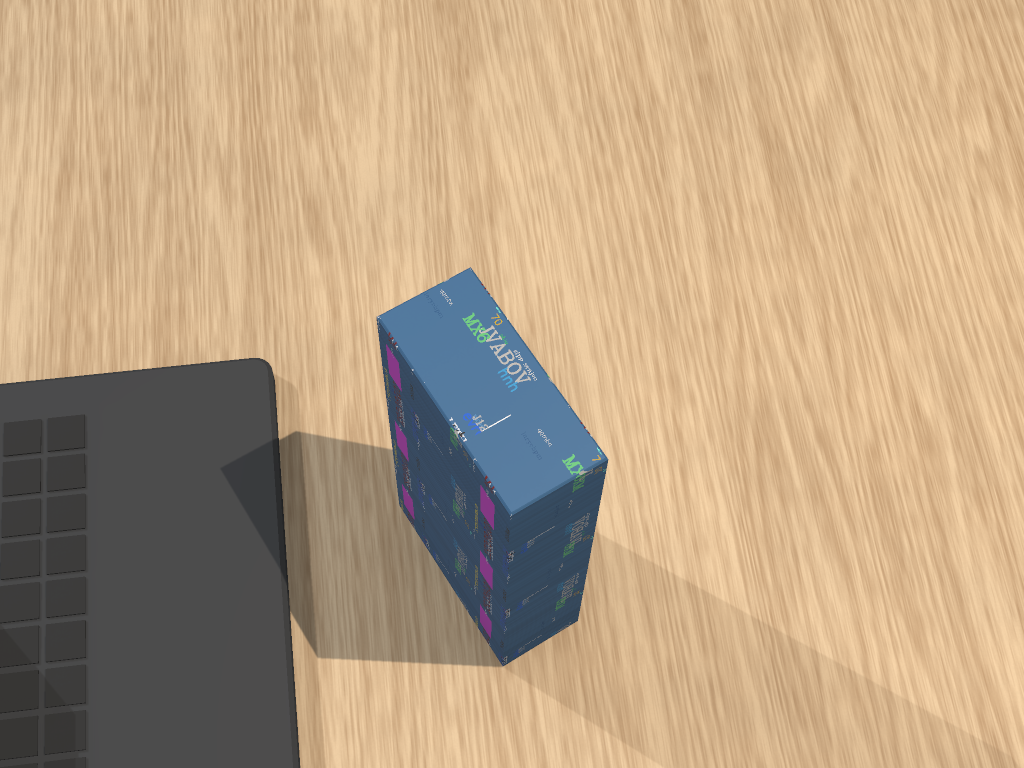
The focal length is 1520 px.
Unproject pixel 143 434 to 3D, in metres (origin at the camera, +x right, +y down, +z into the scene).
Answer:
(-0.162, 0.022, 0.669)

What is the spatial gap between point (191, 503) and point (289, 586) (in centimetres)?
5.6

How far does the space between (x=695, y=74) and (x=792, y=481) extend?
8.98 inches

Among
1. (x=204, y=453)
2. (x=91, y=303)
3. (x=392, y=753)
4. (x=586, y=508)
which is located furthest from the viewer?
(x=91, y=303)

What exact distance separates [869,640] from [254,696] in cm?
25.9

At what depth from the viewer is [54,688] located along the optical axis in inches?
24.28

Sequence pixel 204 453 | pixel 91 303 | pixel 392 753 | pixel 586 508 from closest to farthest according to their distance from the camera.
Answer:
1. pixel 586 508
2. pixel 392 753
3. pixel 204 453
4. pixel 91 303

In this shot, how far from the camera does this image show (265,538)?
0.65m

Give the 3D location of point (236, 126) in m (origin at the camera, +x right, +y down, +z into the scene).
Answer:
(-0.138, -0.129, 0.759)

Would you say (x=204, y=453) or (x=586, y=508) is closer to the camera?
(x=586, y=508)

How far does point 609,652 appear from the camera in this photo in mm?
641

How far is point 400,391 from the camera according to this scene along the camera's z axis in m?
0.54

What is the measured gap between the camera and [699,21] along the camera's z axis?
79.5 cm

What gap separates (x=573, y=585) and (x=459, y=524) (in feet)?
0.19

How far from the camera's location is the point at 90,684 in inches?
24.36

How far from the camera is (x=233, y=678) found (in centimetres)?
62.1

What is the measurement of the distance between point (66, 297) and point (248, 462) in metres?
0.13

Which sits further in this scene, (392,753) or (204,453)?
(204,453)

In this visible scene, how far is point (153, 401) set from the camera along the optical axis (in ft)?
2.22

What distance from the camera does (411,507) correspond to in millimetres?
643

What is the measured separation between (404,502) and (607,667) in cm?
11.1

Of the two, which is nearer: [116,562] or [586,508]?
[586,508]

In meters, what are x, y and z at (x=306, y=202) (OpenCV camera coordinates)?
(-0.100, -0.088, 0.740)
